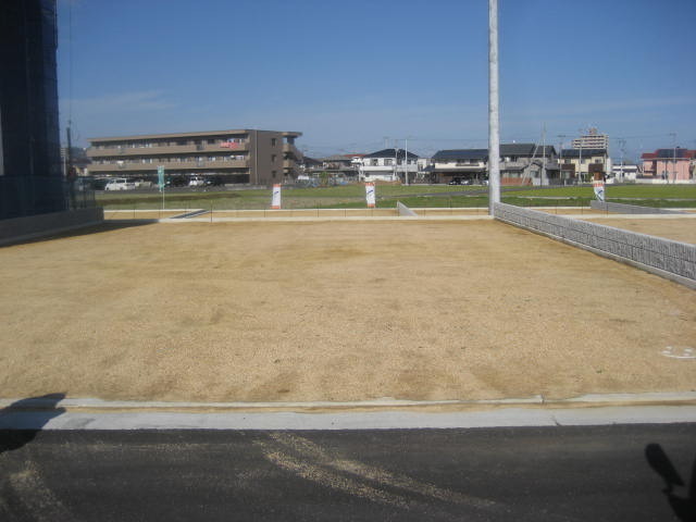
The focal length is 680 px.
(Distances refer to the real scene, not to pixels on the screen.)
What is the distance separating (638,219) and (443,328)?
67.6 feet

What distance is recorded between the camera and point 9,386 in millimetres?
7238

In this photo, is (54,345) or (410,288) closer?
(54,345)

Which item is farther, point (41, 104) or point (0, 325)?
point (41, 104)

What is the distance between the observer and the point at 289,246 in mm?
19484

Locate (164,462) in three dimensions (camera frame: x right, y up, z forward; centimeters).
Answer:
(-142, -157, 525)

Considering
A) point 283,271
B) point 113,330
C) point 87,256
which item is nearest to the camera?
point 113,330

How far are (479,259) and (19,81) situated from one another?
18.6 metres

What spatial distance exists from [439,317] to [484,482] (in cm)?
532

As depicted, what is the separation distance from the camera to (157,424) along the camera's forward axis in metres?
6.11

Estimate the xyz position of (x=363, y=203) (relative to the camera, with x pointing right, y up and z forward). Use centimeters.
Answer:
(102, 370, 4388)

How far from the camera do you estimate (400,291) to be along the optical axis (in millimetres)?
12055

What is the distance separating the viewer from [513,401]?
21.2 feet

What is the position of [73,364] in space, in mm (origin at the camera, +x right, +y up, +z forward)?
(-3230, -1222, 7965)

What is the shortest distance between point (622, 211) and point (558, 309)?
80.5ft

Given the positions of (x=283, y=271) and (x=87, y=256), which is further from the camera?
(x=87, y=256)

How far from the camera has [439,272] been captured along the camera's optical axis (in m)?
14.2

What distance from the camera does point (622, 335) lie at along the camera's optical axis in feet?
28.9

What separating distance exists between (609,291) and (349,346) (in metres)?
5.46

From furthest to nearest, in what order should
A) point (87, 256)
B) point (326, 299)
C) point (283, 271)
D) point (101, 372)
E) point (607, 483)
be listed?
point (87, 256) → point (283, 271) → point (326, 299) → point (101, 372) → point (607, 483)

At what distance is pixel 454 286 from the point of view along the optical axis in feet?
41.0

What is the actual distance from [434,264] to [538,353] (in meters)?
7.25

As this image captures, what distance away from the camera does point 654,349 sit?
8133 mm
